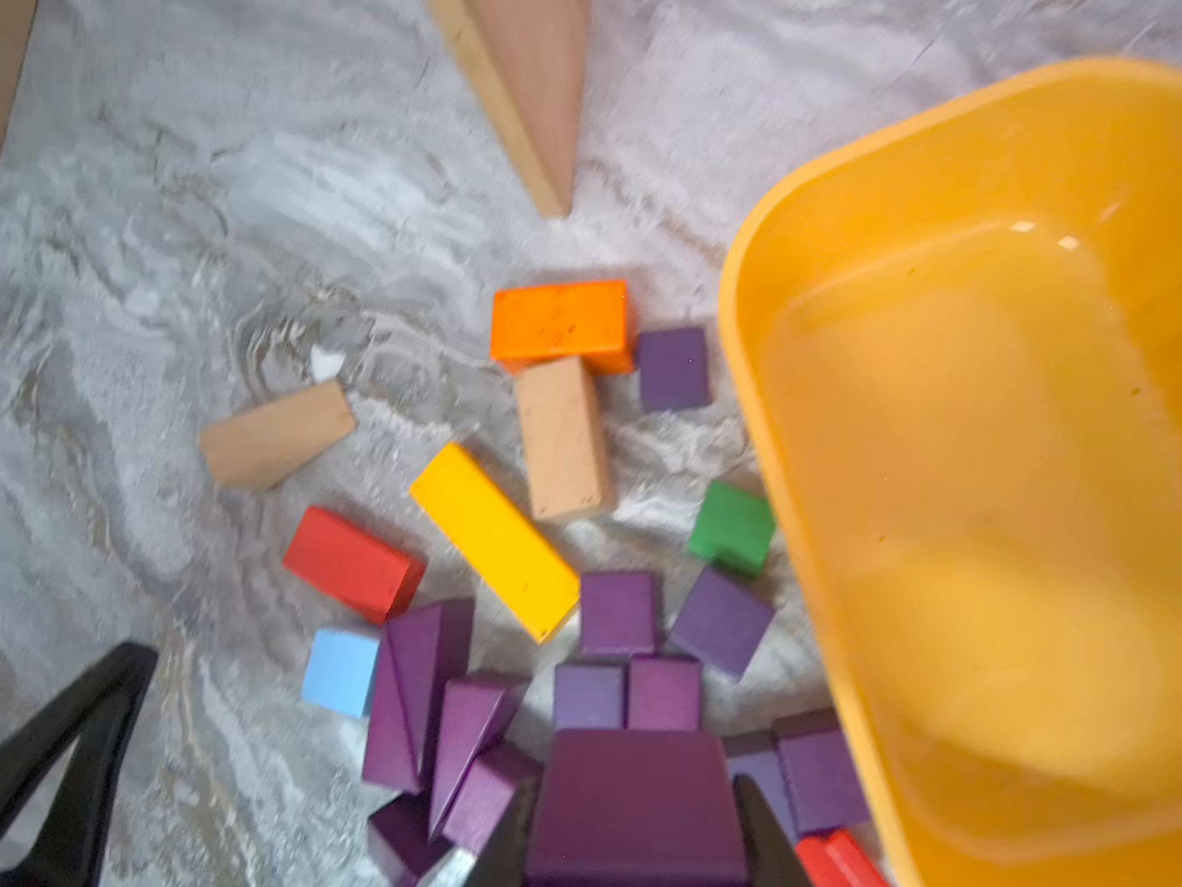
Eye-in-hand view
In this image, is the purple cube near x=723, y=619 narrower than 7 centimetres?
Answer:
yes
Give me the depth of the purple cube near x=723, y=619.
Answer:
20.6 centimetres
